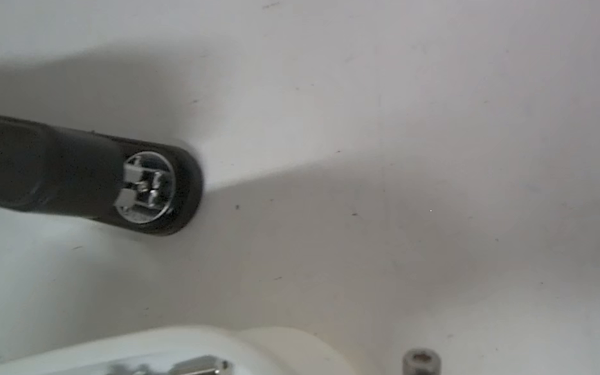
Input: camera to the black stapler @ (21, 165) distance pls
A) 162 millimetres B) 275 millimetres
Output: A)
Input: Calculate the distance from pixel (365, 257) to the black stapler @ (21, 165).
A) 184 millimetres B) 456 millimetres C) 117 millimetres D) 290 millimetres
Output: C)
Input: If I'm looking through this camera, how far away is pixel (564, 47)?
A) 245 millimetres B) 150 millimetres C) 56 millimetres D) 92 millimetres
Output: B)
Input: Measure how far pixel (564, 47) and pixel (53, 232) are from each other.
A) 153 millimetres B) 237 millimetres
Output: B)
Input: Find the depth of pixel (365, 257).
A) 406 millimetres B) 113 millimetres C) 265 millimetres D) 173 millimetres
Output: D)
